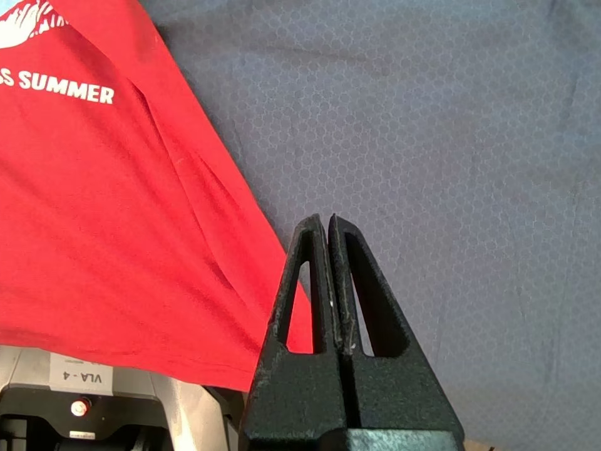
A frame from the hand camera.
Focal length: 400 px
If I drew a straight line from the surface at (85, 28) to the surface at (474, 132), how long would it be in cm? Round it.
About 28 cm
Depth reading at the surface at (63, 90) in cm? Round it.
About 27 cm
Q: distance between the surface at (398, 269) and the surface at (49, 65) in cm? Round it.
About 28 cm
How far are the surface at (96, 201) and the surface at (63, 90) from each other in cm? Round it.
About 8 cm
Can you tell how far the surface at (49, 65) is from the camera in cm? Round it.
About 27 cm
